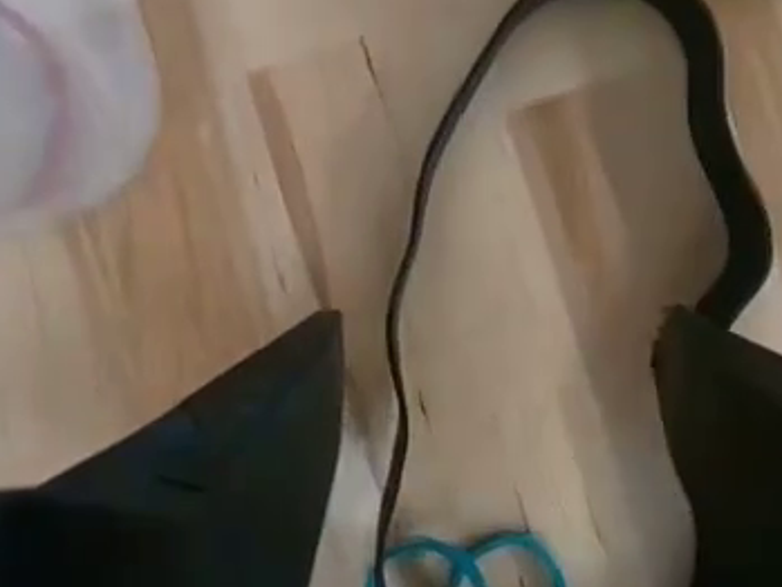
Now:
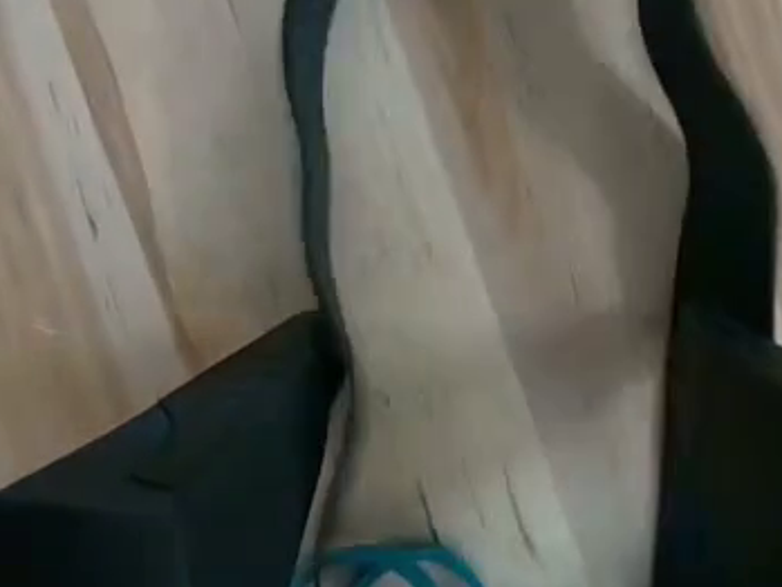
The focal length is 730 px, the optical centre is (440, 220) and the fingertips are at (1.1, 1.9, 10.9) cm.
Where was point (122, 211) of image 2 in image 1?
[302, 269]
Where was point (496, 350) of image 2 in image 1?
[578, 376]
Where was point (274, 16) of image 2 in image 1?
[419, 126]
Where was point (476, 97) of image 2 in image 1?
[569, 187]
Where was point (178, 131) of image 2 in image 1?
[343, 211]
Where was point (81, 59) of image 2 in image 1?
[278, 156]
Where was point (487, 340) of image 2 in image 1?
[571, 369]
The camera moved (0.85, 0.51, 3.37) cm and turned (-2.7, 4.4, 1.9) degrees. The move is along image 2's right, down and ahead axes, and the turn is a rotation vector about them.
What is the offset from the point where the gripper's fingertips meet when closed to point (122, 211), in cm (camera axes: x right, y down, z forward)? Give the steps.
Match in image 1: (302, 269)
Lens distortion: small
With the camera's turn undone = (302, 269) rotated by (2.7, -4.4, -1.9) degrees = (245, 241)
Shift in x = 245 - 122 = 123 px
Pixels from centre = 245 - 440 = -195 px
Depth = (focal length * move right - pixels from centre * move ahead) / shift = (730 * 0.85 - (-195) * 3.37) / 123 = (620.5 - (-657.15)) / 123 = 1277.65 / 123 = 10.4 cm
Right of the camera = (x - centre x) * depth / focal length = (122 - 440) * 10.4 / 730 = -4.5 cm
Down from the camera = (y - centre y) * depth / focal length = (211 - 220) * 10.4 / 730 = -0.1 cm
From the fingertips = (right, down, depth) - fingertips = (-4.5, -0.1, 10.4) - (1.1, 1.9, 10.9) = (-5.6, -2.0, -0.5) cm
Would closing now pinch that exact spot? no
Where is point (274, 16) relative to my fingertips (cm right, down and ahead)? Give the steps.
Match in image 1: (419, 126)
Lens distortion: small
With the camera's turn undone = (419, 126) rotated by (2.7, -4.4, -1.9) degrees = (359, 92)
Shift in x = 359 - 274 = 85 px
Pixels from centre = 359 - 440 = -81 px
Depth = (focal length * move right - pixels from centre * move ahead) / shift = (730 * 0.85 - (-81) * 3.37) / 85 = (620.5 - (-272.97)) / 85 = 893.47 / 85 = 10.5 cm
Right of the camera = (x - centre x) * depth / focal length = (274 - 440) * 10.5 / 730 = -2.4 cm
Down from the camera = (y - centre y) * depth / focal length = (16 - 220) * 10.5 / 730 = -2.9 cm
From the fingertips = (right, down, depth) - fingertips = (-2.4, -2.9, 10.5) - (1.1, 1.9, 10.9) = (-3.5, -4.8, -0.4) cm
Would closing now pinch that exact spot? no
